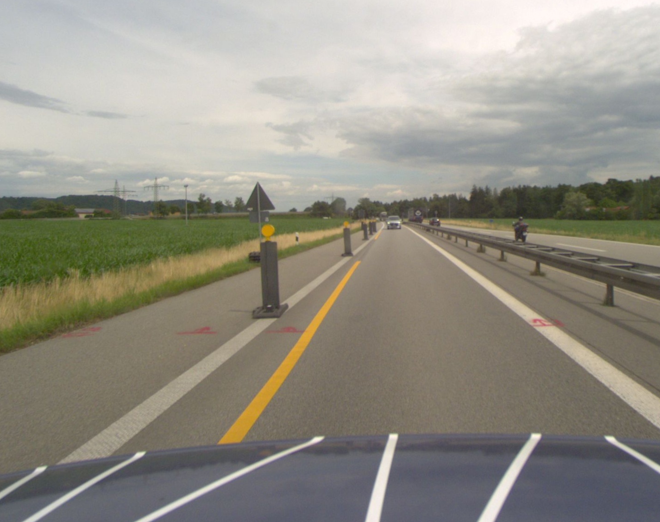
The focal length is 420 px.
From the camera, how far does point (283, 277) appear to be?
12942 mm

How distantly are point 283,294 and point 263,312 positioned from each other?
196 centimetres

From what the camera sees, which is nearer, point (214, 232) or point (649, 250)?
point (649, 250)

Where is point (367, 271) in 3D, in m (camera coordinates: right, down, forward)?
(1.26, 0.33, 13.23)

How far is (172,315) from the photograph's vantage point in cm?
835

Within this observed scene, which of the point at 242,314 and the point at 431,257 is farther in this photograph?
the point at 431,257

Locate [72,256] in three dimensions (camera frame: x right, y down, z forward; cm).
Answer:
(-1855, -52, 3475)

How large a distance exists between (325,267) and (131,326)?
8008 mm

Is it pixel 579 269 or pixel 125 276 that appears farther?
pixel 125 276

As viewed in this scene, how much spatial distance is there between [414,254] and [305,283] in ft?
26.8

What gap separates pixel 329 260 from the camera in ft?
57.3

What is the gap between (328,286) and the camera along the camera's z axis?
35.5ft

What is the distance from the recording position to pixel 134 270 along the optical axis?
25.5 meters

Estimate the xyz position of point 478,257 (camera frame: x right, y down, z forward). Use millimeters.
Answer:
(6466, -161, 17351)

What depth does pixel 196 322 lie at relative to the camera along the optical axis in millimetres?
7691

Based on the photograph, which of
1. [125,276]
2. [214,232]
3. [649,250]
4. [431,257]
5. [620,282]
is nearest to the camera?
[620,282]

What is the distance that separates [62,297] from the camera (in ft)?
60.5

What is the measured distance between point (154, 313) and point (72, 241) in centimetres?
4478

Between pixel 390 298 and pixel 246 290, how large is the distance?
150 inches

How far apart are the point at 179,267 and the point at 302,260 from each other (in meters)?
13.4

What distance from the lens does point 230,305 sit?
9.04 meters

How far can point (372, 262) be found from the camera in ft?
52.6

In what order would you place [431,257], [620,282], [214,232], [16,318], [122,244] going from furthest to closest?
[214,232], [122,244], [431,257], [16,318], [620,282]
